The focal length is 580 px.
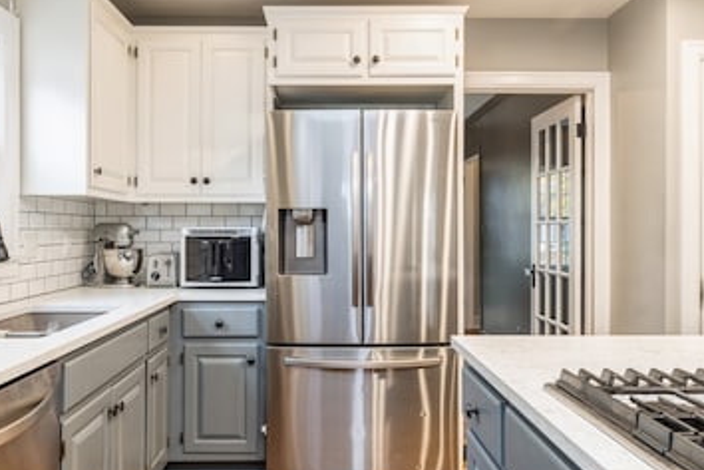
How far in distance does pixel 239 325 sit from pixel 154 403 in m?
0.53

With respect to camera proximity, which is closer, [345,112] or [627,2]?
[345,112]

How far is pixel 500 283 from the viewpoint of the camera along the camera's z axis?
5888 millimetres

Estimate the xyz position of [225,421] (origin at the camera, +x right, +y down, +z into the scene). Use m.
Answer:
(-0.63, 0.92, 2.86)

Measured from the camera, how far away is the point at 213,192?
3.10 m

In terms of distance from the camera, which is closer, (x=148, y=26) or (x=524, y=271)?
(x=148, y=26)

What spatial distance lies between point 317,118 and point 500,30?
140 cm

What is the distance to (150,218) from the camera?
3308mm

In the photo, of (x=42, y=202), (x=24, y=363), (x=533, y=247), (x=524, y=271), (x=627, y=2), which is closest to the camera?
(x=24, y=363)

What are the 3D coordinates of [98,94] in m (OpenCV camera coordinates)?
(-1.19, -0.66, 2.63)

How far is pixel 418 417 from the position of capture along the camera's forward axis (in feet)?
9.09

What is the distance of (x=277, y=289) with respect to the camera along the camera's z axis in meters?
2.72

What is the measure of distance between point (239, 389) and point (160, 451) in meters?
0.45

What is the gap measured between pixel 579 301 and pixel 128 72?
2858mm

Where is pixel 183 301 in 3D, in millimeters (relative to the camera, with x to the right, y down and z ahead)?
(-833, 325, 2817)

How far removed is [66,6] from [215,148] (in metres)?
0.97

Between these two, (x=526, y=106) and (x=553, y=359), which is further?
(x=526, y=106)

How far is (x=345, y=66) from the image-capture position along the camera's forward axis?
285cm

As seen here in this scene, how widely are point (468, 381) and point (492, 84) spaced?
84.5 inches

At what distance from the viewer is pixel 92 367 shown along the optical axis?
72.9 inches

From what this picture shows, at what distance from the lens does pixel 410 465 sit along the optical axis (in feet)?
9.09

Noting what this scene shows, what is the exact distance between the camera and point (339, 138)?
2.72m

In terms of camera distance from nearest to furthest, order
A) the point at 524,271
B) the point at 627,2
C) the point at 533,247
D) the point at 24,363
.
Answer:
the point at 24,363
the point at 627,2
the point at 533,247
the point at 524,271
